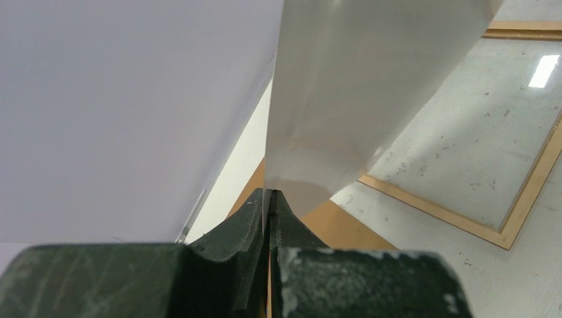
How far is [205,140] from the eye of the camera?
773 mm

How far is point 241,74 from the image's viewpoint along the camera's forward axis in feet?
2.512

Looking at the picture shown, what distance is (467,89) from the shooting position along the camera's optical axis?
18.84 inches

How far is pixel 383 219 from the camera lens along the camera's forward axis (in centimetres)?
49.7

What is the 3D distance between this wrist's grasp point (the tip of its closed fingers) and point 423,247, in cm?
39.5

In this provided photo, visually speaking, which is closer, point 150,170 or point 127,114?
point 127,114

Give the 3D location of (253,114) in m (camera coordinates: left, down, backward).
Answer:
(0.072, -0.132, -0.796)

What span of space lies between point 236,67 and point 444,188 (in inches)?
21.98

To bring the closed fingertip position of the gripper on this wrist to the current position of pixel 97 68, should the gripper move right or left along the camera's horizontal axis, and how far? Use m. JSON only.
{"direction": "left", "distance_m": 0.349}

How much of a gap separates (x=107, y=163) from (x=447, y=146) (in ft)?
2.232

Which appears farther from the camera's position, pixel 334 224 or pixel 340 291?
pixel 334 224

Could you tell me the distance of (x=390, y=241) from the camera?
47.9cm

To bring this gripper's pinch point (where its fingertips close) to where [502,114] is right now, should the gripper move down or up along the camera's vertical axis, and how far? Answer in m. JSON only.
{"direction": "up", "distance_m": 0.090}

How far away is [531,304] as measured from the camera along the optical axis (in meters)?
0.355

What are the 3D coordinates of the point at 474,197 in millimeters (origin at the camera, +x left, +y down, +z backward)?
(-292, 52, -426)

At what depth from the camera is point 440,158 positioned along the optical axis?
1.548 feet

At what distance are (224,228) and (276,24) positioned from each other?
0.790 m

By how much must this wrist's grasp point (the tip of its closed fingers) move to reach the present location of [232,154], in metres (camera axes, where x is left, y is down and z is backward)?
(0.124, -0.041, -0.648)

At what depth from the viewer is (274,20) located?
0.767m

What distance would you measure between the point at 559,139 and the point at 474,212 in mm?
144

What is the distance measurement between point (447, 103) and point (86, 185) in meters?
0.742

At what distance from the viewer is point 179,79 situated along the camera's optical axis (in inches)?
26.09

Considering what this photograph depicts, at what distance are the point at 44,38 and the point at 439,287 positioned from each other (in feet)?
2.164

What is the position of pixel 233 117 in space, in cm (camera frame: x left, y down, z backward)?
(12.8, -12.6, -80.4)

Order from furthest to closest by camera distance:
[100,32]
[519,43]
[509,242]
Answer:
1. [100,32]
2. [519,43]
3. [509,242]

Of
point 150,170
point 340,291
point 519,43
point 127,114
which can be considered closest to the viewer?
point 340,291

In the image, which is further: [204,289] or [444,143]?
[444,143]
